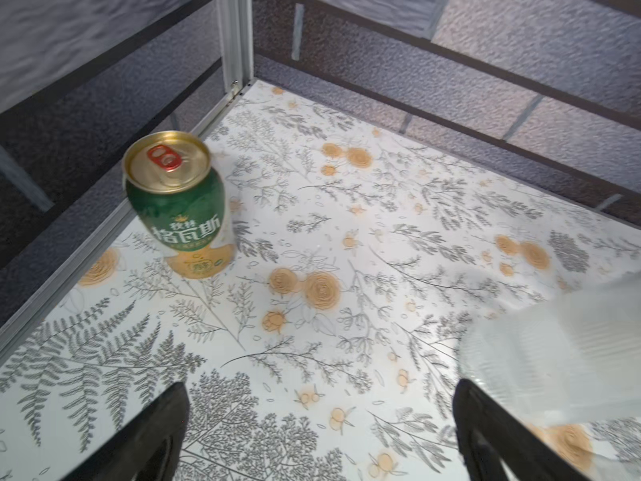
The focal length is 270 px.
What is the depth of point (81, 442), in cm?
18.9
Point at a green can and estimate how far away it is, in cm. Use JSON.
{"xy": [173, 184], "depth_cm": 17.3}
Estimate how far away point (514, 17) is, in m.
0.321
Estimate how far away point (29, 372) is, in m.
0.203
